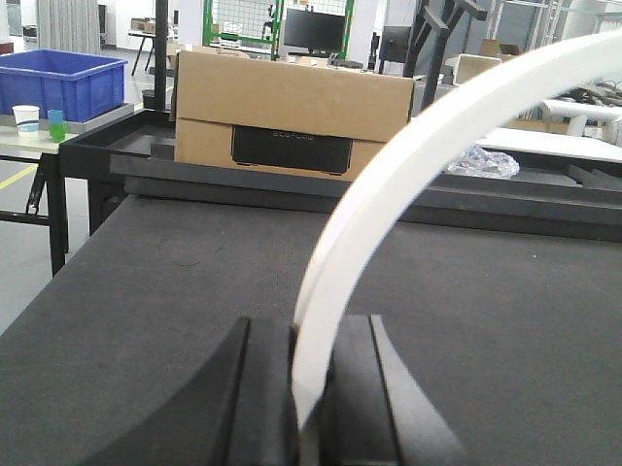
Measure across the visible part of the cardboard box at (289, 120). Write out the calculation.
Physical span ≈ 20.3 cm
Endpoints: (283, 171), (296, 66)
Span in the image = √((296 − 283)² + (171 − 66)²) = 106 px
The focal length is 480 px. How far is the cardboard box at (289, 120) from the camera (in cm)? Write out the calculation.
Depth = focal length × physical span / span in the image = 480 × 20.3 / 106 = 91.9 cm
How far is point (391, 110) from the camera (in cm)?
93.8
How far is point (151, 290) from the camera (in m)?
0.649
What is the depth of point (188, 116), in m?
0.918
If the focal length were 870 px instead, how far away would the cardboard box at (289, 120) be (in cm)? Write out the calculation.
Depth = focal length × physical span / span in the image = 870 × 20.3 / 106 = 166.6 cm
